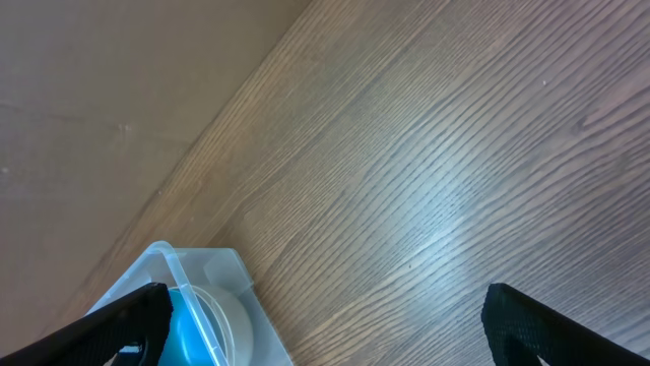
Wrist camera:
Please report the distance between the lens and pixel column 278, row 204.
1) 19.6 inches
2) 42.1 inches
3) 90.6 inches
1
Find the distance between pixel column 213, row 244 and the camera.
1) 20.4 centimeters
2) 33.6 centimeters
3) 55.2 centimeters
3
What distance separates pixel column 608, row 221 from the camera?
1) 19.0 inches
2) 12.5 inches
2
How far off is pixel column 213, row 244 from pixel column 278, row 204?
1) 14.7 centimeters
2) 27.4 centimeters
1
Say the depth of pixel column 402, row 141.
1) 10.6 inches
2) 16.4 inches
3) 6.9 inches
2
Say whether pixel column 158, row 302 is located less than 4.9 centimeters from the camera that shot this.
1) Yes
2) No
2
